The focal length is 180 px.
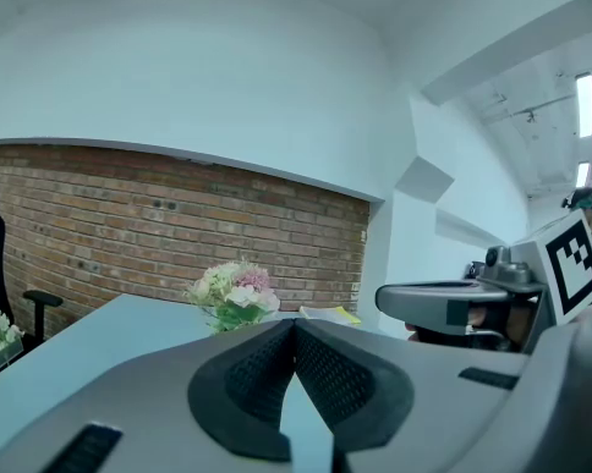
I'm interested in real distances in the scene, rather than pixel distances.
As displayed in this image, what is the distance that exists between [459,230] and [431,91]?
1.286 m

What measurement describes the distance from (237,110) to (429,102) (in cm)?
117.2

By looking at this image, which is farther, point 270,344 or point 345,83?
point 345,83

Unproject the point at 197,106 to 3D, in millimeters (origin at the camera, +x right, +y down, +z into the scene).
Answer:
(-430, -568, 644)

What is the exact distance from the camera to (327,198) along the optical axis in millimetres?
999

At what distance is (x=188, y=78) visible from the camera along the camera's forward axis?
2.030 ft

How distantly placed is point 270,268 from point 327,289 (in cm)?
34.1

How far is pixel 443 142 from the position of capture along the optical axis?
0.872 m

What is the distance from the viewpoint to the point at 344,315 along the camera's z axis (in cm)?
90.7

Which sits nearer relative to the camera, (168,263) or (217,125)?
(217,125)

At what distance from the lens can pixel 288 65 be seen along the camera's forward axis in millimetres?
775

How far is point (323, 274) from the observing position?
3.259ft

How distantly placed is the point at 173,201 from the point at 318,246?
29.76 inches

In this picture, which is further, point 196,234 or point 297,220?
point 297,220

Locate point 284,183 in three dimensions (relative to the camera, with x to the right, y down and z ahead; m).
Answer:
(-0.059, -0.269, 0.918)

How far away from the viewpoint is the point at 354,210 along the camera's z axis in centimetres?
105.8

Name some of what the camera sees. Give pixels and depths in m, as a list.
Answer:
- bouquet (233,290): 0.305 m

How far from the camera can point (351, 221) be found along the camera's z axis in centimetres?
105.3
